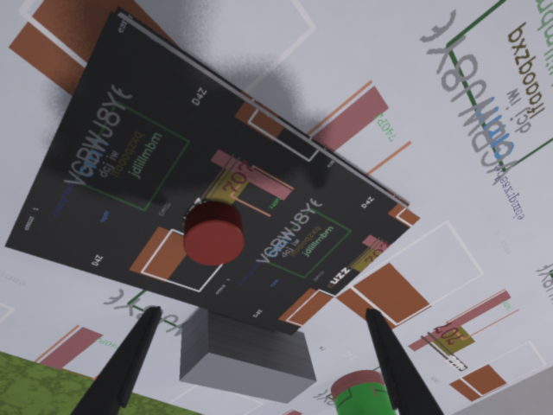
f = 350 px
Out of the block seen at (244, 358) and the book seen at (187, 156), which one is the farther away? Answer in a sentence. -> It would be the block.
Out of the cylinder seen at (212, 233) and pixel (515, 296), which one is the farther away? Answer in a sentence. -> It would be pixel (515, 296).
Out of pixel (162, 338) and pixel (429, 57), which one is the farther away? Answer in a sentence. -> It would be pixel (162, 338).
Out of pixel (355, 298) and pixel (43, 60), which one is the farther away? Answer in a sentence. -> It would be pixel (355, 298).
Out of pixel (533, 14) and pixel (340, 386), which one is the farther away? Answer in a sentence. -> It would be pixel (340, 386).
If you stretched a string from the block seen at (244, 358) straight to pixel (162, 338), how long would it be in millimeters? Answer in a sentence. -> It comes to 85 millimeters.
